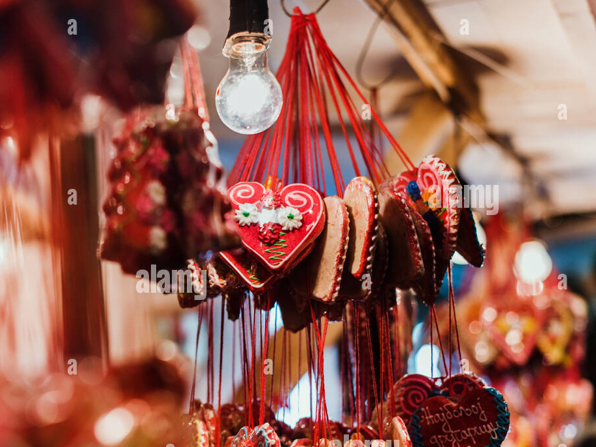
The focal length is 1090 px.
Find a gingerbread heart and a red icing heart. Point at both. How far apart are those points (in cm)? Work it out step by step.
Gingerbread heart: at (435, 206), depth ≈ 100.3 cm
Red icing heart: at (461, 432), depth ≈ 102.8 cm
Difference across the image ≈ 21.3 cm
Depth difference = 102.8 - 100.3 = 2.5 cm
Straight-line distance = √(difference across the image² + depth difference²) = √(21.3² + 2.5²) = 21.4 cm
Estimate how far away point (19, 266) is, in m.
0.807
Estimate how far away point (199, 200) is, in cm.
78.7
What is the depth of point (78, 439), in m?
0.861
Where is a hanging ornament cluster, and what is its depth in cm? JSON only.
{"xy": [315, 289], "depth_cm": 98.4}
